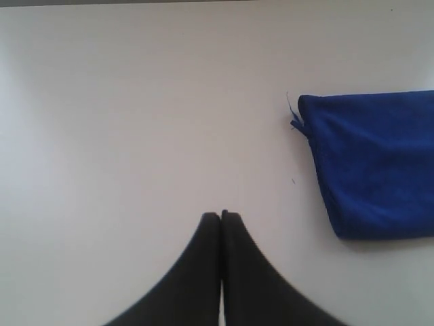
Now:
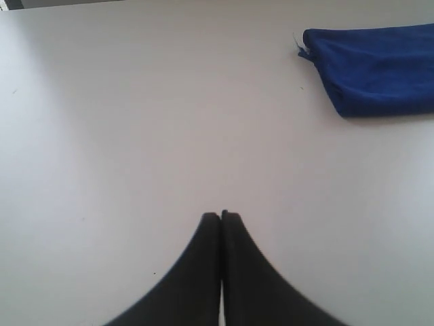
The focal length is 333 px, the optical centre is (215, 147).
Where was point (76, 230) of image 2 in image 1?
out of view
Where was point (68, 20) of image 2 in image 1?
[22, 37]
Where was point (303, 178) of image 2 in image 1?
out of view
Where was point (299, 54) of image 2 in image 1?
[292, 123]
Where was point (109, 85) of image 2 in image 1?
[71, 163]
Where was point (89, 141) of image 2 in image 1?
[45, 263]
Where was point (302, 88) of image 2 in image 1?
[294, 184]
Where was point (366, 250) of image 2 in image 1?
out of view
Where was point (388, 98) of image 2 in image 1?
[390, 222]
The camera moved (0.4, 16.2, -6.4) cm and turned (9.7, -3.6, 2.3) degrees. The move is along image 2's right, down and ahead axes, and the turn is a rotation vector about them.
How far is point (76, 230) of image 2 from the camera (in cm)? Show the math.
Match in image 1: out of view, so can't triangulate
Depth by eye ≈ 26.7 cm
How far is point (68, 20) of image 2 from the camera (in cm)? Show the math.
Match in image 1: (22, 37)
Lens distortion: small
Corrected for the turn = (22, 37) rotated by (-9.7, 3.6, -2.3) degrees = (53, 106)
Disparity in y = 106 − 20 = 86 px
Pixels from centre = 106 − 147 = -41 px
Depth = (focal length × move down − pixels from centre × move ahead) ÷ disparity = (333 × 16.2 − (-41) × (-6.4)) ÷ 86 = (5394.6 − 262.4) ÷ 86 = 5132.2 ÷ 86 = 59.7 cm
